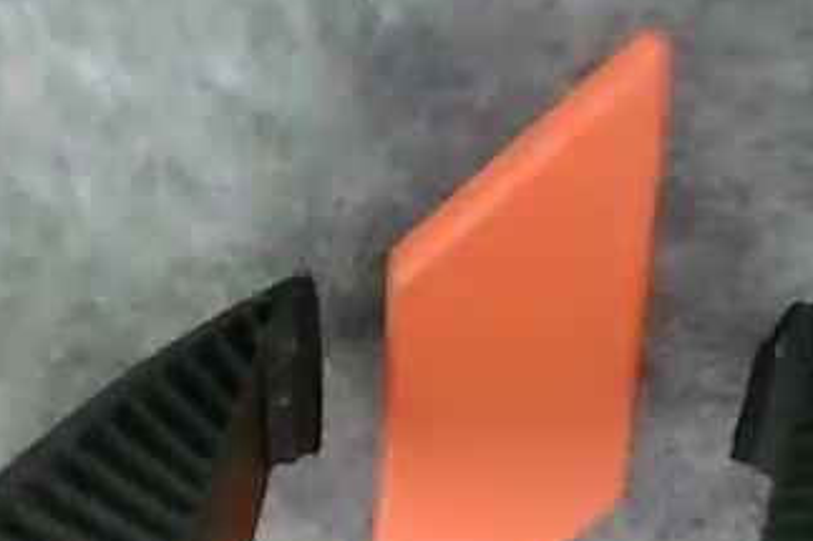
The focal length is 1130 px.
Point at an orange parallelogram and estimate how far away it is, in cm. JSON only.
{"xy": [514, 318], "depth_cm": 11.5}
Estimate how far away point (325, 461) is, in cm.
12.6
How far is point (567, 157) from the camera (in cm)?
11.1
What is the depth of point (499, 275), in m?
0.114
